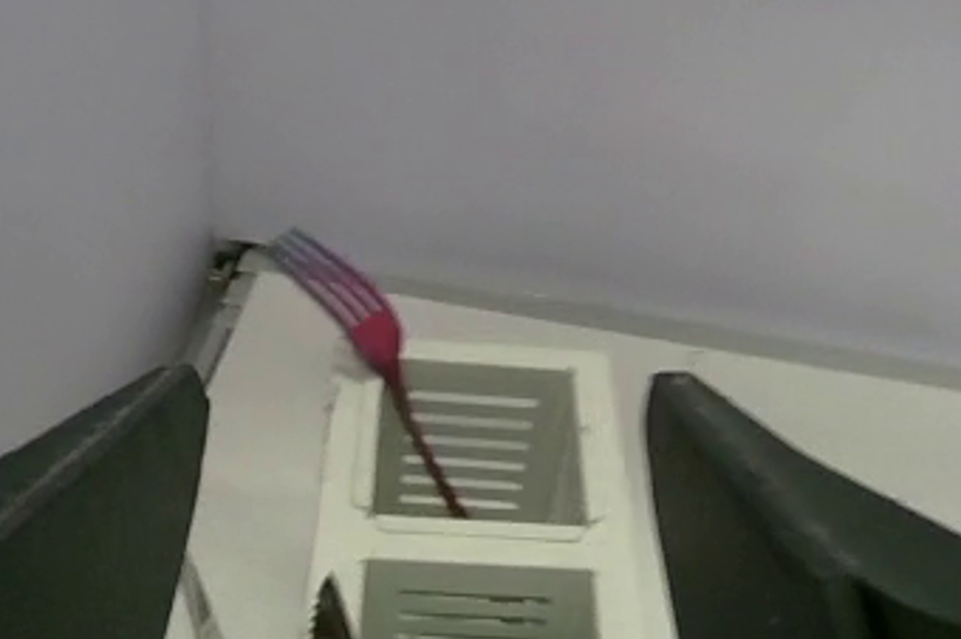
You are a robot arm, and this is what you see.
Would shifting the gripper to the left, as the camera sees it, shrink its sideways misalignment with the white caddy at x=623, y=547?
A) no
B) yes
A

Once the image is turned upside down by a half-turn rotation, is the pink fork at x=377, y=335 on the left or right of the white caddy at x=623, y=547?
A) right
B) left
A

